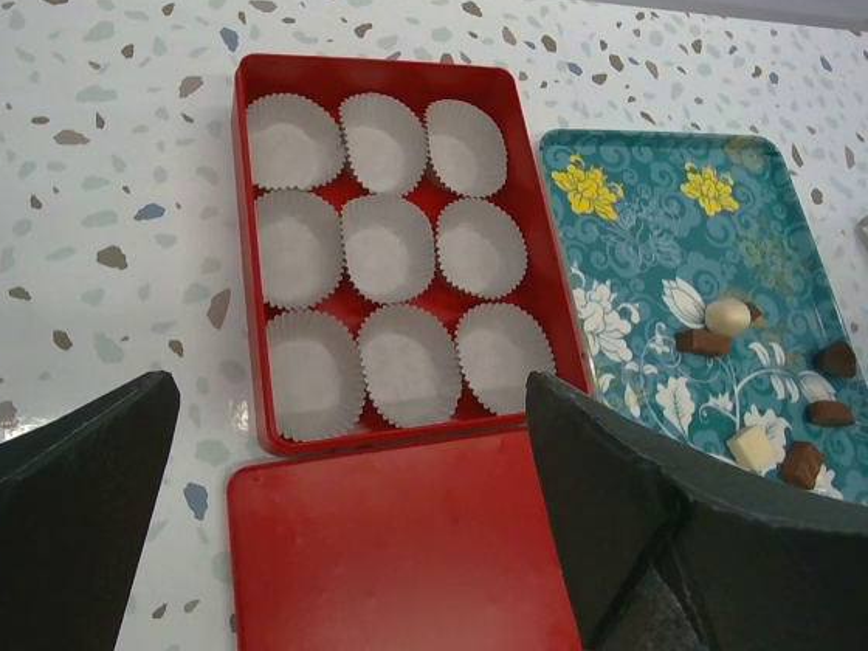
In which direction and by how much should the end effector translate sideways to align with the red box located at [321, 78], in mm?
The off-center distance of the red box located at [321, 78] from the gripper centerline is 32 millimetres left.
Tell me the distance from the viewpoint to the red lid. [mm]
From the lens, the red lid is about 375 millimetres away.
Which way is the red lid, left or right of the gripper jaws?
Relative to my fingers, the red lid is on my right.
In gripper-forward terms, how far away is the red box located at [321, 78] from the tips, in mm?
To be level with the red box located at [321, 78], the gripper must still advance 307 millimetres.
